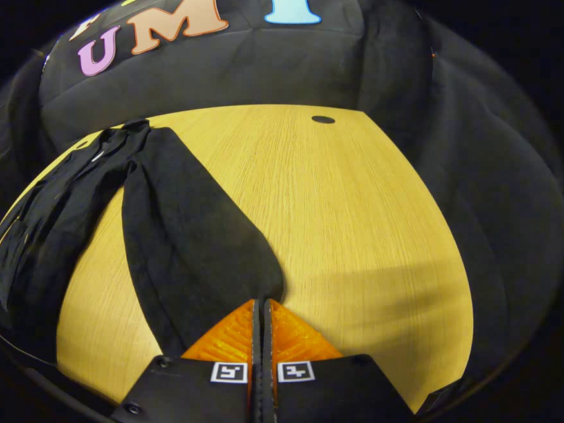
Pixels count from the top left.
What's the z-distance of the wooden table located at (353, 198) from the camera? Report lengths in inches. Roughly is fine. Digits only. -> 10
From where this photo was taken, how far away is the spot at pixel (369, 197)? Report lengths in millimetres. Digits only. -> 267
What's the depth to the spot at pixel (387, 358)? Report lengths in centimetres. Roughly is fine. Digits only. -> 12
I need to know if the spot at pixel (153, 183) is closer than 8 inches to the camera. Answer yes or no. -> no
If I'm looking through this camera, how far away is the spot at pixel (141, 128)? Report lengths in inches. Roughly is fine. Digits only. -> 16
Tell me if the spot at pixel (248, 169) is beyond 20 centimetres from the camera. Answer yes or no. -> yes
